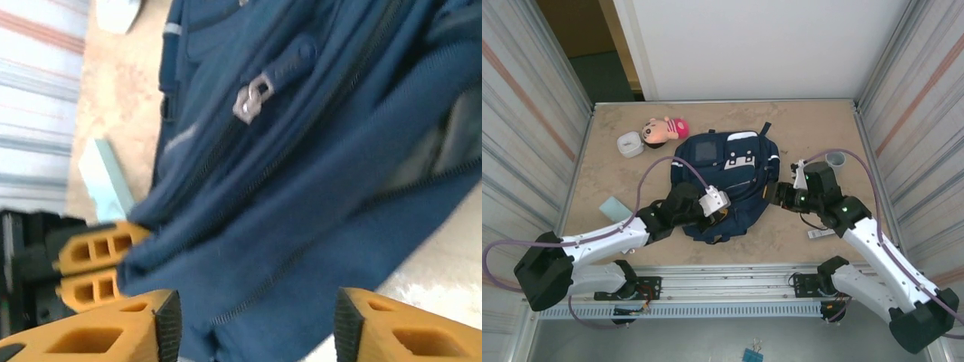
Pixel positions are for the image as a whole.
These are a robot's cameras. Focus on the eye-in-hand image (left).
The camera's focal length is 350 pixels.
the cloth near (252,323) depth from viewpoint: 174 millimeters
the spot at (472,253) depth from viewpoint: 216 millimeters
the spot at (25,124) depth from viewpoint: 711 millimeters
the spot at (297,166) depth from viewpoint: 152 millimeters
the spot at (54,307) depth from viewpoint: 197 millimeters
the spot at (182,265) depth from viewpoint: 163 millimeters
